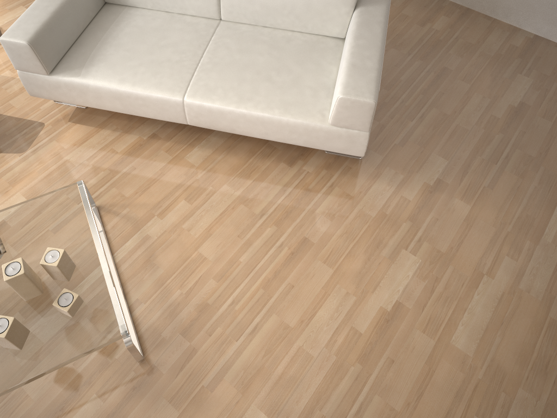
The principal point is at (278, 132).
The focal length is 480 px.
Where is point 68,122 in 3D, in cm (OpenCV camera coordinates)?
(-117, -6, 265)

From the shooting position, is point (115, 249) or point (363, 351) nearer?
point (363, 351)

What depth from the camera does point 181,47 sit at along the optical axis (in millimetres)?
2453

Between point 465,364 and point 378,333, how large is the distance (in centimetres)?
35

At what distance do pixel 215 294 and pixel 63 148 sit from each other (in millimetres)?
1169

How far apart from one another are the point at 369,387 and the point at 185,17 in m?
2.00

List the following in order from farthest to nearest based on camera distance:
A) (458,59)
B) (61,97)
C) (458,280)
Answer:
(458,59) > (61,97) > (458,280)

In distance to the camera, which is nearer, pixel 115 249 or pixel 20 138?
pixel 115 249

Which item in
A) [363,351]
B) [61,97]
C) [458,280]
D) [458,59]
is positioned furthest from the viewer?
[458,59]

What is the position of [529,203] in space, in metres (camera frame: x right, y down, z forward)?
(1.24, 0.35, 2.35)

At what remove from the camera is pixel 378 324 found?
196 cm

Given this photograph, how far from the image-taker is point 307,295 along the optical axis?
2.03 metres

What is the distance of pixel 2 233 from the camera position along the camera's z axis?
1.93m

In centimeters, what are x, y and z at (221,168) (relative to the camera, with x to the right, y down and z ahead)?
(-30, 19, 246)

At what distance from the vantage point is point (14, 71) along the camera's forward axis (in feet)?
9.54

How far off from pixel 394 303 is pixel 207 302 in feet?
2.58

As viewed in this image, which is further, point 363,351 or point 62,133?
point 62,133

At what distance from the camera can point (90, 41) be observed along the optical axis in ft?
8.16

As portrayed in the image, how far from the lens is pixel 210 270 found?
2.10 meters

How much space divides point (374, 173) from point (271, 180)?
20.9 inches

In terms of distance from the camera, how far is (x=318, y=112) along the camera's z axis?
2.19 metres

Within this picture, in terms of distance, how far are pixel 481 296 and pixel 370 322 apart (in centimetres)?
50

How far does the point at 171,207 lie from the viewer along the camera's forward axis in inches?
90.8
